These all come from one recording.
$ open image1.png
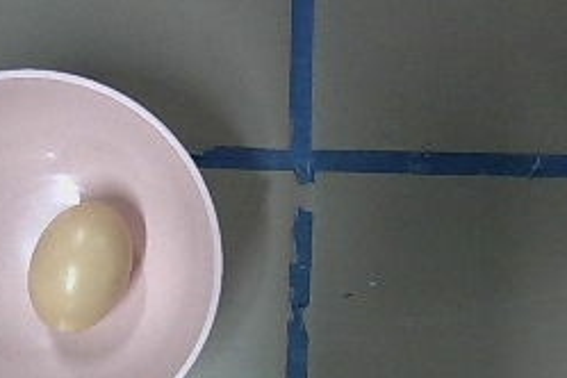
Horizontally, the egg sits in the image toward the left.
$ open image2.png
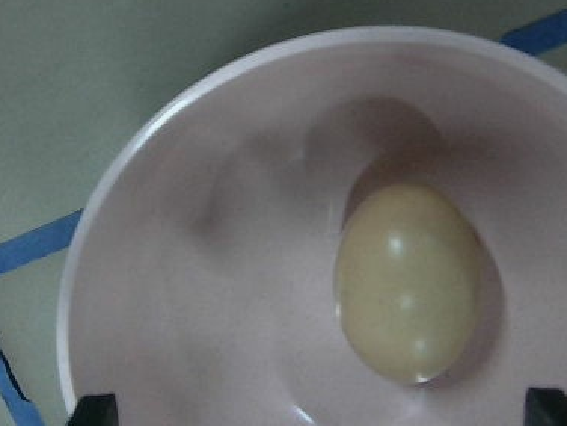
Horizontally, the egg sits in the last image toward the right.
